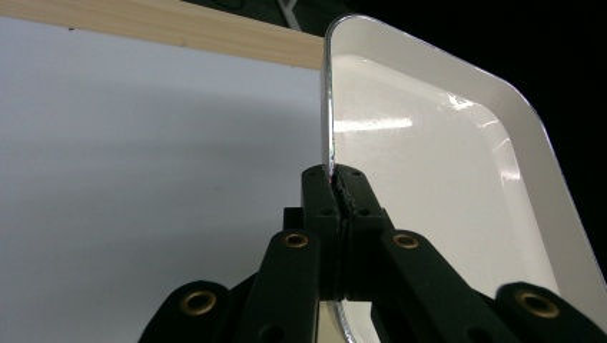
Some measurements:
From the camera's viewpoint, the farther of point <75, 243> and point <299, 253> is point <75, 243>.
From the camera's viewpoint, the farther of point <265, 195> and point <308, 85> is point <308, 85>.
The picture puts point <236, 147> at a depth of 256 millimetres.
From the lens, point <559, 192> is about 211 millimetres away.
Point <467, 123> sits 223 millimetres from the camera.
The actual distance between point <236, 147> and point <467, 123> is close to 177 millimetres.
The distance separating point <559, 192> and point <265, 195> is roughly 209 millimetres.
